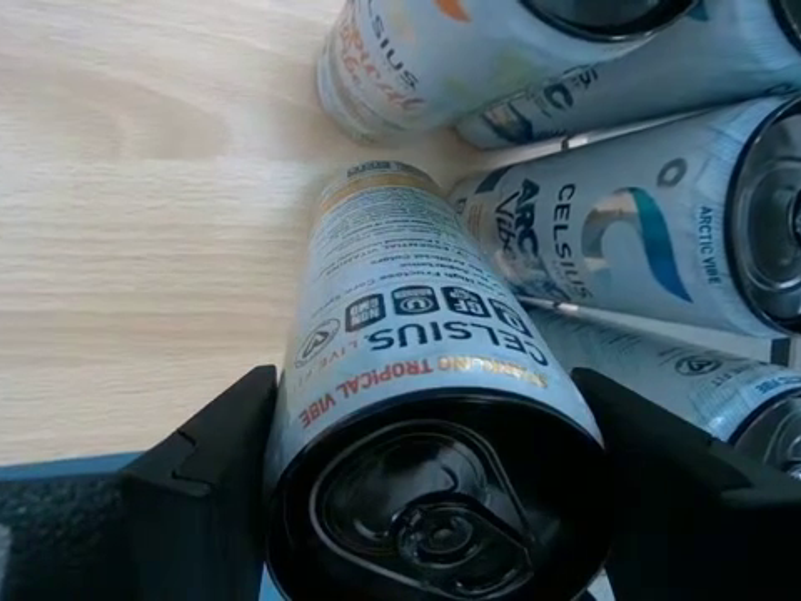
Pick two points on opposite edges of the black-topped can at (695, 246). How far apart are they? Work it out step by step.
True span ≈ 5.2 cm
Edge pixels: (664, 126), (716, 327)
Apparent span = √((716 - 664)² + (327 - 126)²) = 208 px
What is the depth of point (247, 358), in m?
0.236
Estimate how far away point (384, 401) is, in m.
0.069
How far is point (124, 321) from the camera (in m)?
0.221
